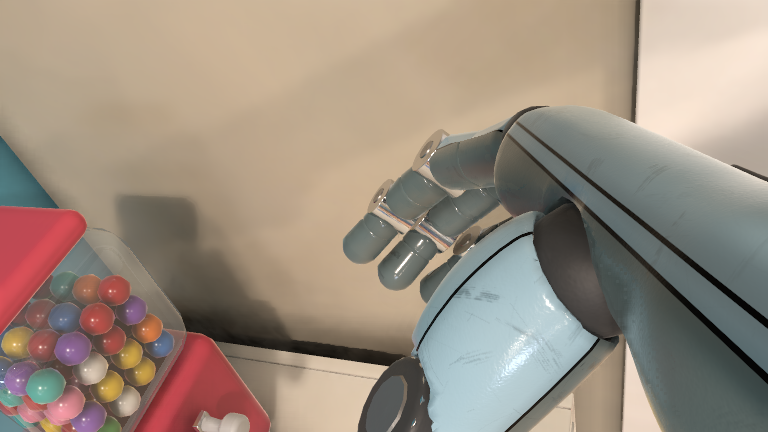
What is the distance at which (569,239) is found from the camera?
0.340 ft

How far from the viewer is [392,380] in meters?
0.126

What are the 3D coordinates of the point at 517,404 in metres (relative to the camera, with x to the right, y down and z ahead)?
(0.023, 0.033, 0.108)

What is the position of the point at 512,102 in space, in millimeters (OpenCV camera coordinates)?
(81, -72, 394)

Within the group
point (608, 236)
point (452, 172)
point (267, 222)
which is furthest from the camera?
point (267, 222)

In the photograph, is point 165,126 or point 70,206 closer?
point 165,126

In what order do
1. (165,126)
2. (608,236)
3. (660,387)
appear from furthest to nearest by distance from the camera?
(165,126) → (608,236) → (660,387)

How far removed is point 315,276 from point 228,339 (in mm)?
221

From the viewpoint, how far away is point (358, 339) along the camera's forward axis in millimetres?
667

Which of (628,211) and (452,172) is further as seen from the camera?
(452,172)

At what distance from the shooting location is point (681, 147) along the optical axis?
0.347 ft

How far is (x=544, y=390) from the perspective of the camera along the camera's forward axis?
0.107 m

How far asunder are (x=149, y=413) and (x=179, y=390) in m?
0.025

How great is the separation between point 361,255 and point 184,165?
0.345 metres

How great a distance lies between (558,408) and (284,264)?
282 mm

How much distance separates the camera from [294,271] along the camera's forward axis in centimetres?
60.9

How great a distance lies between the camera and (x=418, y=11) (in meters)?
0.368

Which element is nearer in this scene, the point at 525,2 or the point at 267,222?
the point at 525,2

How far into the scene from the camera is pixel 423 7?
36.5 centimetres

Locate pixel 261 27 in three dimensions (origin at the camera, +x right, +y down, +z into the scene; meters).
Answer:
(-0.081, -0.124, 0.410)

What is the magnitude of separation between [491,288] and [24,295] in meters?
0.331

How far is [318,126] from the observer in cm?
45.9

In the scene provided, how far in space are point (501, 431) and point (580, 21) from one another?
0.287 m
